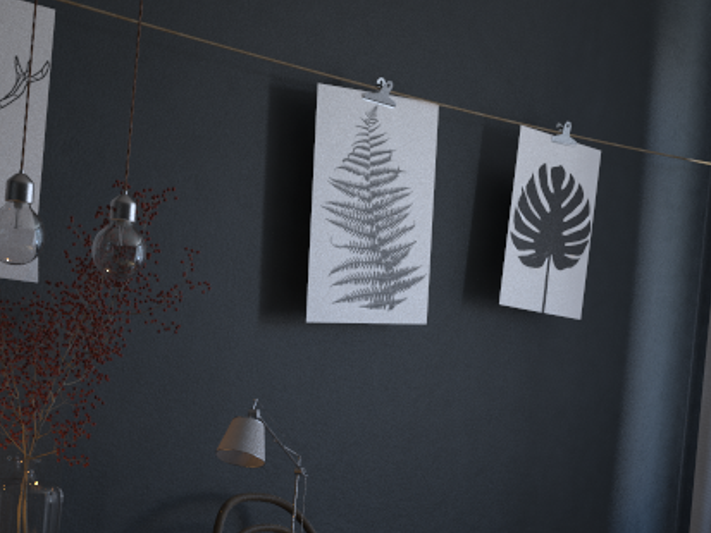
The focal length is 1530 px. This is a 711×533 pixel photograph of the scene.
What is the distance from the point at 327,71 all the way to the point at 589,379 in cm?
152

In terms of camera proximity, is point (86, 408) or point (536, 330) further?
point (536, 330)

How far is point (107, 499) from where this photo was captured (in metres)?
3.99

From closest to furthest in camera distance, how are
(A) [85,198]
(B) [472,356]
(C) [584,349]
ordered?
(A) [85,198]
(B) [472,356]
(C) [584,349]

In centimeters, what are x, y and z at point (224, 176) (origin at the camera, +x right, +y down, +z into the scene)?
(-35, -24, 423)

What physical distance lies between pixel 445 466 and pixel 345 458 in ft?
1.38

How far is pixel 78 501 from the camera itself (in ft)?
12.9

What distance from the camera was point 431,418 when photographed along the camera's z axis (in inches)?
187

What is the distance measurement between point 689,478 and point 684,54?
5.14 ft

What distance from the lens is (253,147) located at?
4288 millimetres

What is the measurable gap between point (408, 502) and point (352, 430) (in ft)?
1.11

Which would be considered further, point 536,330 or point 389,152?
point 536,330

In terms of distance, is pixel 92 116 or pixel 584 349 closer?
pixel 92 116

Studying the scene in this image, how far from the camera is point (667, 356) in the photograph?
5549mm

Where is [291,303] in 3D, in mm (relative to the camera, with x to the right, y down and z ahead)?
(-178, 107, 4382)

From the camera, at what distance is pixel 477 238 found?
4.87m

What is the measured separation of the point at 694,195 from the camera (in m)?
5.63

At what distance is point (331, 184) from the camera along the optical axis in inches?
171

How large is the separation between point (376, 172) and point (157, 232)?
707mm

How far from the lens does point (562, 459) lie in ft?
17.0

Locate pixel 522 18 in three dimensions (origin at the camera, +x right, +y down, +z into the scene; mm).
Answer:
(541, -797, 4990)

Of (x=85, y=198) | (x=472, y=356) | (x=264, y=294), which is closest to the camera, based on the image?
(x=85, y=198)

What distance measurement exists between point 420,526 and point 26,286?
5.04ft
